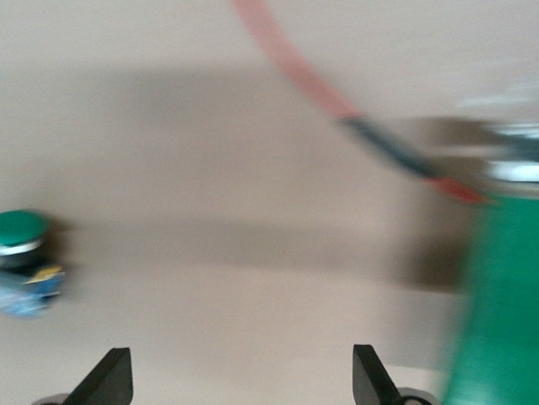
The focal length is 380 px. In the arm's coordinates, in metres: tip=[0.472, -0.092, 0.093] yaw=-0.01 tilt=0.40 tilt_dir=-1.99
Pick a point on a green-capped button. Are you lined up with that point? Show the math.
Green-capped button: pixel (18, 227)
Spot straight below the gripper: (277, 239)
Error right in the picture ≈ -0.183 m
Error up in the picture ≈ 0.006 m
Picture right, in the arm's axes = (cos(yaw), sin(yaw)) = (cos(-0.01), sin(-0.01)) = (1.000, -0.010)
Picture up, in the arm's axes = (-sin(yaw), cos(yaw)) = (0.010, 1.000)
Move = error right × picture right + error up × picture up = -0.183 × (1.000, -0.010) + 0.006 × (0.010, 1.000) = (-0.183, 0.008) m
Target = tip + move = (0.472, -0.092) + (-0.183, 0.008) = (0.289, -0.084) m
Length of the move = √((-0.183)² + 0.008²) = 0.183 m
Lined up (within 0.02 m)? 0.183 ≥ 0.02, so no
